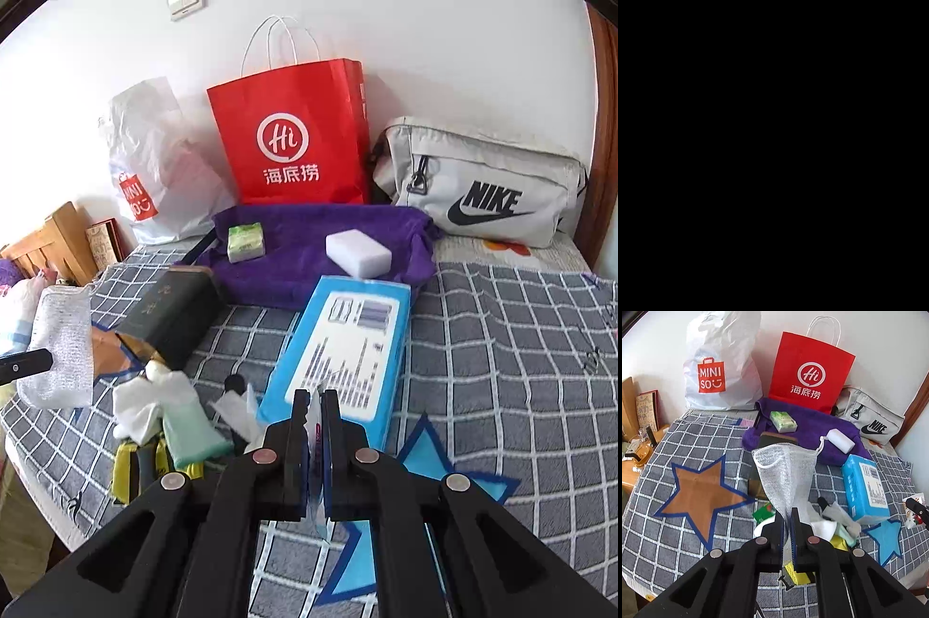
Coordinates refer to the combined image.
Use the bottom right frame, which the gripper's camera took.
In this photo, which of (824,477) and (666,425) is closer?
(824,477)

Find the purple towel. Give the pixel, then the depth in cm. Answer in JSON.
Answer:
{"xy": [811, 429], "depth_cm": 43.4}

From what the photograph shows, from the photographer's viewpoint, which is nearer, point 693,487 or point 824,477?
point 693,487

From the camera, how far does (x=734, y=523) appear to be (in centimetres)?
22.3

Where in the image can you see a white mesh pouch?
(785,469)

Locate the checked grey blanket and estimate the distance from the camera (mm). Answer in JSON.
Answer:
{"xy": [670, 523], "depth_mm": 191}

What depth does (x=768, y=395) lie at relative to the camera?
18.59 inches

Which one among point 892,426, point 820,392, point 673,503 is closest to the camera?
point 673,503

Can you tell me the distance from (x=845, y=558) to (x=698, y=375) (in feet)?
1.506

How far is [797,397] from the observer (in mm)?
436

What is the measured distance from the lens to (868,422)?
0.450 meters

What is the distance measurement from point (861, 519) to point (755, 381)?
17.59 inches

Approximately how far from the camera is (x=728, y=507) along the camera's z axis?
0.784ft

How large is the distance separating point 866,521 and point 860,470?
0.374 feet

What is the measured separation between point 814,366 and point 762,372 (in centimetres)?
19.9

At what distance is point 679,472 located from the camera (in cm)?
25.7

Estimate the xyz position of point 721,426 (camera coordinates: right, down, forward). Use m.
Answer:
(-0.148, -0.106, 0.370)

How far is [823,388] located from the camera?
0.401 metres

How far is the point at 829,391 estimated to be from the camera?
16.03 inches

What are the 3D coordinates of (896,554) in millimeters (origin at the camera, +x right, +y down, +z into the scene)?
(297, 217, 211)
